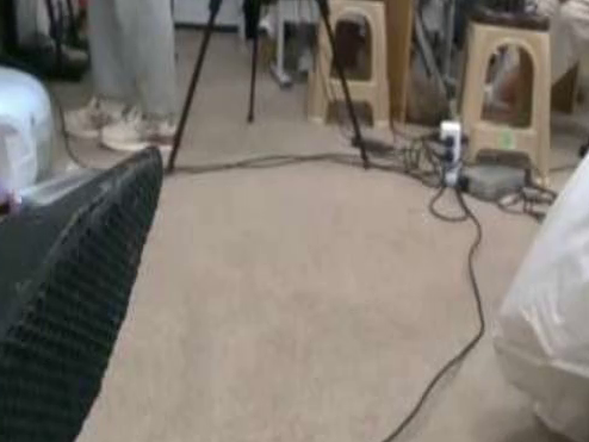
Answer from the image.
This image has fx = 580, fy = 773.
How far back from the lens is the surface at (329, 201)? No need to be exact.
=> 6 feet.
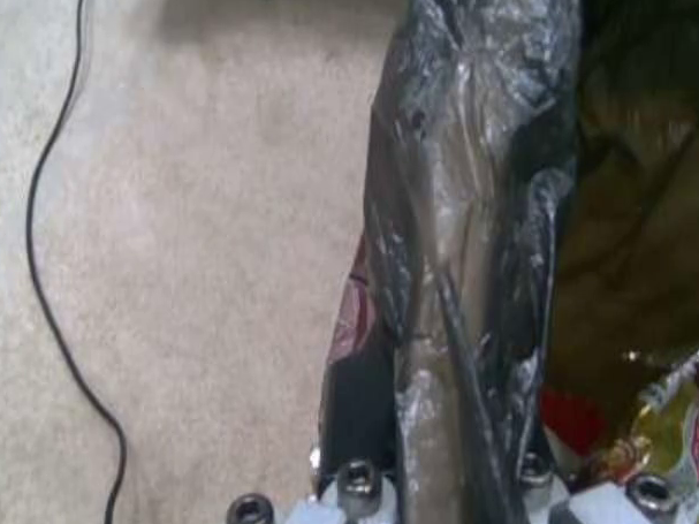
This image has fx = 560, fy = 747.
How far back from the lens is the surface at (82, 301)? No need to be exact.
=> 2 feet.
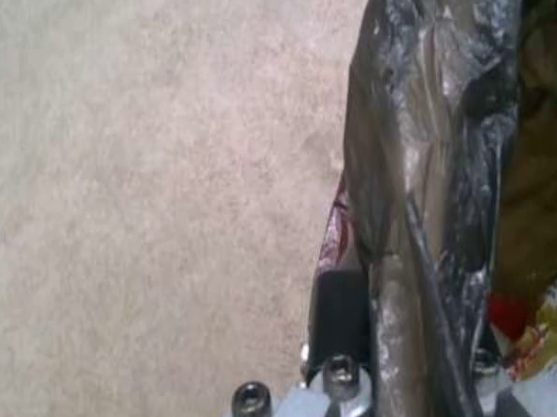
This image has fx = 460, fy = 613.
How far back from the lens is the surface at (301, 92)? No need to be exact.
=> 2 feet.
